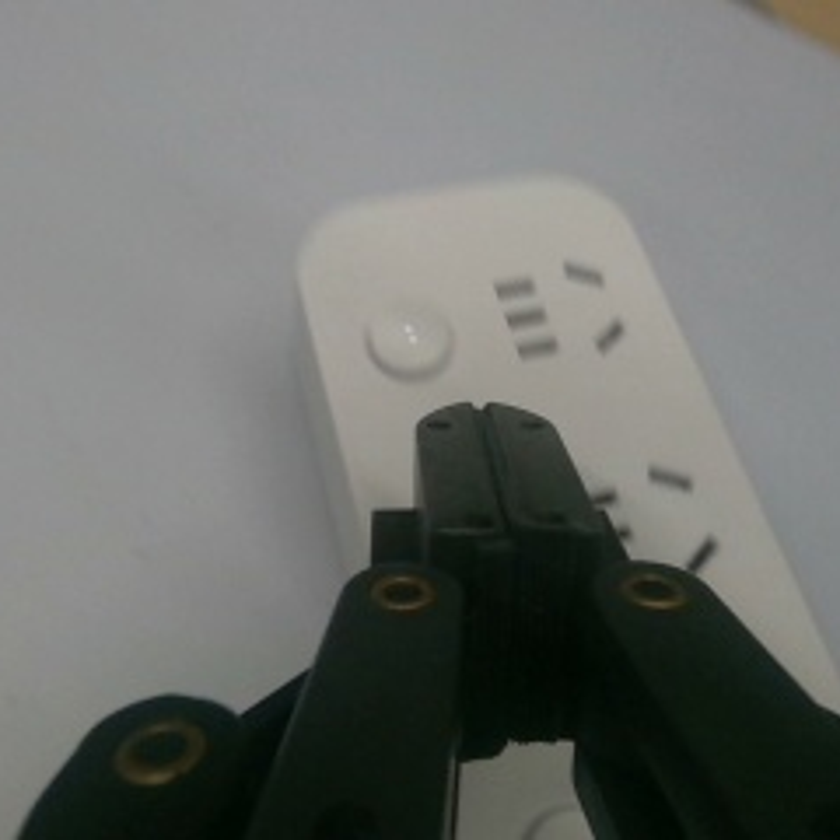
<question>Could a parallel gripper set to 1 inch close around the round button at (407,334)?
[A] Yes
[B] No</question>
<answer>[A] Yes</answer>
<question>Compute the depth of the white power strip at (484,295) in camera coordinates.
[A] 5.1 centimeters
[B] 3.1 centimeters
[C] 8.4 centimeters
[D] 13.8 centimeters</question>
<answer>[D] 13.8 centimeters</answer>
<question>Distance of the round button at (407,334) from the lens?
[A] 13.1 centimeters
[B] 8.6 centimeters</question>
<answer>[A] 13.1 centimeters</answer>
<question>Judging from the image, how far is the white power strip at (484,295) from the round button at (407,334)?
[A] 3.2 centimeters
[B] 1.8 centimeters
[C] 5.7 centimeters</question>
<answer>[B] 1.8 centimeters</answer>
